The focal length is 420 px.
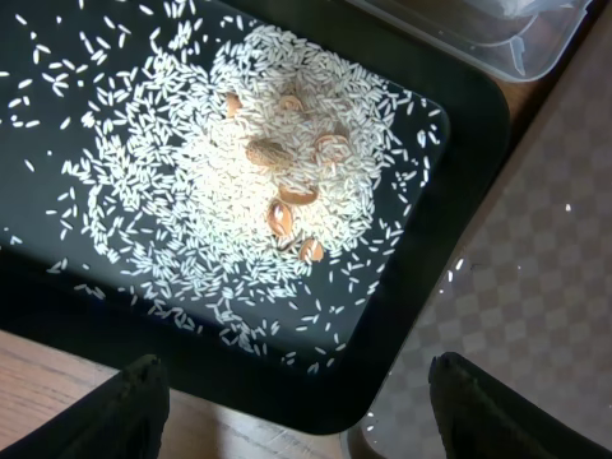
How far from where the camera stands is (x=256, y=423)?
0.819ft

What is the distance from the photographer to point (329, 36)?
19.6cm

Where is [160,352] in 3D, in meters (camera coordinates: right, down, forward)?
(-0.076, 0.064, 0.213)

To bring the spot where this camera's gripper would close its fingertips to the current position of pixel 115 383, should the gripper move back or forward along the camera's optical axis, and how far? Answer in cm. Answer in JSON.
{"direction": "back", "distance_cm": 2.0}

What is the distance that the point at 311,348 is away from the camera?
9.37 inches

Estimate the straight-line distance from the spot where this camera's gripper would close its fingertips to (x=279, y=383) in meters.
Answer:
0.145

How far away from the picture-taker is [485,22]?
205mm

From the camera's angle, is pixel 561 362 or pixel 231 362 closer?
pixel 231 362

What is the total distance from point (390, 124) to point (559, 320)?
154mm

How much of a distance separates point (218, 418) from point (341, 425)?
8.3 cm

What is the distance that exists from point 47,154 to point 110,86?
48 millimetres

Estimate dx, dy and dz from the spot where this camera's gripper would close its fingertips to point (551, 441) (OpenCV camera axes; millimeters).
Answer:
(37, -4, -37)

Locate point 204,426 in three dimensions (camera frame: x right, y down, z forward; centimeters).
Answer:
(-6.1, 11.9, 24.7)

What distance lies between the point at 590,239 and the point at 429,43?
5.61 inches

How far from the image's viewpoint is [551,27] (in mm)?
206

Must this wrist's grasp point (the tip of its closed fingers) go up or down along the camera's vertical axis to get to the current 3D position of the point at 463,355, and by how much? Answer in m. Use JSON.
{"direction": "down", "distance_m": 0.040}

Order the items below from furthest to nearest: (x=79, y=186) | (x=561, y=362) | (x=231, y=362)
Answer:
(x=561, y=362) → (x=231, y=362) → (x=79, y=186)

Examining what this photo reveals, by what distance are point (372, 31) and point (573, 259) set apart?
0.555ft

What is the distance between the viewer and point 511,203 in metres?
0.226

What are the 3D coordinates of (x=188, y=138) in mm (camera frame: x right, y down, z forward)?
(-59, -46, 206)

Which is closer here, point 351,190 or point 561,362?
point 351,190

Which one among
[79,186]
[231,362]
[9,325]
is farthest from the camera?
[231,362]

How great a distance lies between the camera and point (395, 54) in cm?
19.3

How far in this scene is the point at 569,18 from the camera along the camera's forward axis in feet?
0.672

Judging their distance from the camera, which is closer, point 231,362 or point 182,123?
point 182,123

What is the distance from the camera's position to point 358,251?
0.744ft

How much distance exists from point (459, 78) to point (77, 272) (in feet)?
0.707
